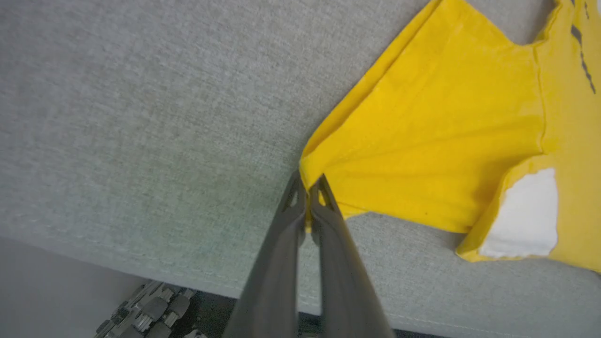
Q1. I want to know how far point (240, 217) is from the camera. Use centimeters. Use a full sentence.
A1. In this image, the depth of point (240, 217) is roughly 9.9 cm.

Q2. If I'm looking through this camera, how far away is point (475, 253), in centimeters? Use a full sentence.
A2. Measured from the camera, point (475, 253) is 13.0 cm away.

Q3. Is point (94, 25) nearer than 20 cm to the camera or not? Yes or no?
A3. yes

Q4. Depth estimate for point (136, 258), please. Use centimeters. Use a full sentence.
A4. Point (136, 258) lies at roughly 9.3 cm from the camera.

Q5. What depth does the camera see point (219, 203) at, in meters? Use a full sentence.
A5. The camera is separated from point (219, 203) by 0.096 m.

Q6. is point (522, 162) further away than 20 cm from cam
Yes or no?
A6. no

